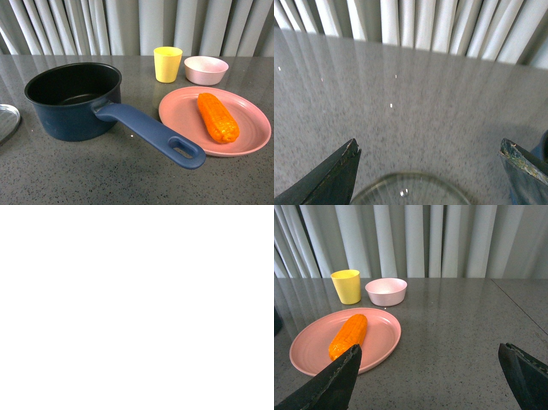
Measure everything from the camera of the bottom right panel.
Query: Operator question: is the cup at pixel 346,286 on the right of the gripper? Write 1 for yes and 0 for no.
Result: 0
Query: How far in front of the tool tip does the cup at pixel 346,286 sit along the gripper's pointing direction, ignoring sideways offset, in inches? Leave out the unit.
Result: 13.9
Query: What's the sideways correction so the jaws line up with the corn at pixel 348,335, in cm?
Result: left by 11.6
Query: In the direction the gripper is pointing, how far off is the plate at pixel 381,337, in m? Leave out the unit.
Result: 0.202
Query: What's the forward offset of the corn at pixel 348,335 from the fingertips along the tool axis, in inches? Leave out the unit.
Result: 6.2
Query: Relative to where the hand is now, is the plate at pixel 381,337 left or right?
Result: left
